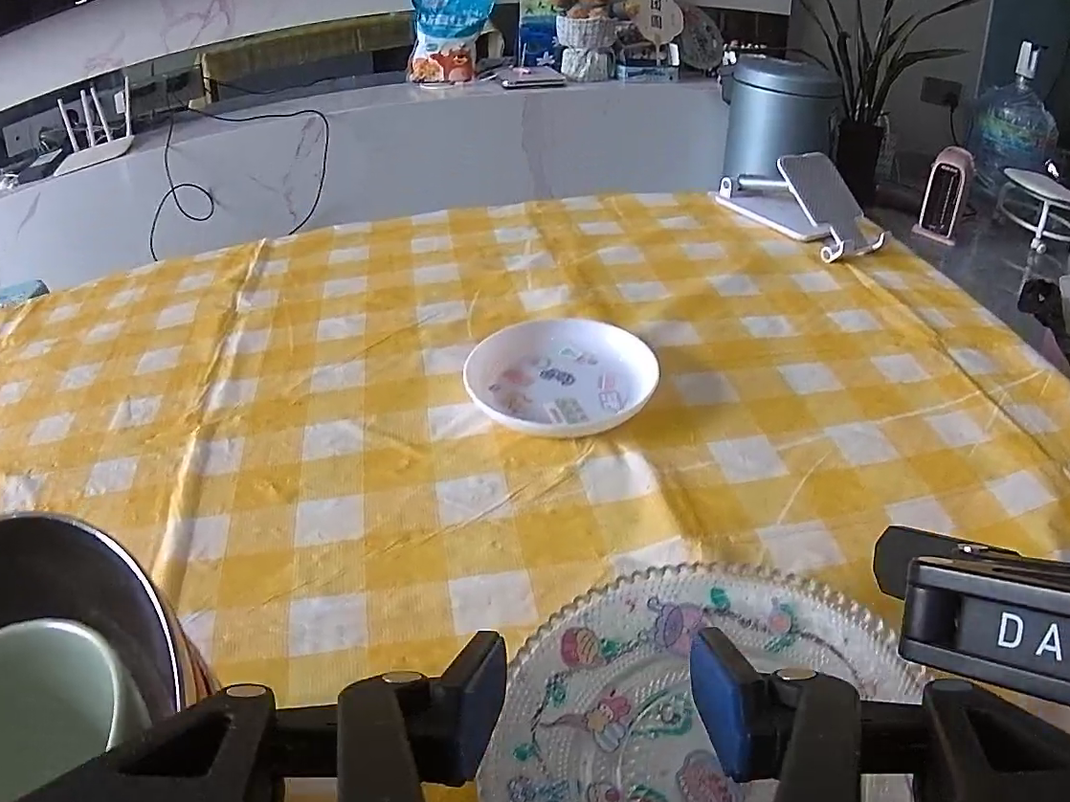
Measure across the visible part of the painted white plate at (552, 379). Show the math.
Physical span ≈ 9.6 cm
Opposite edges: (463, 378), (658, 378)
Apparent span = 658 - 463 = 195 px
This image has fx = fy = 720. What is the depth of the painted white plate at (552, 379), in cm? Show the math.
Distance = focal length · physical span / apparent span = 720 · 9.6 / 195 = 35.4 cm
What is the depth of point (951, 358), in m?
0.404
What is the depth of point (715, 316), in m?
0.429
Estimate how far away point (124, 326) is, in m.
0.414
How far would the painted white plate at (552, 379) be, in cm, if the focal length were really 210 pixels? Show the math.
Distance = focal length · physical span / apparent span = 210 · 9.6 / 195 = 10.3 cm
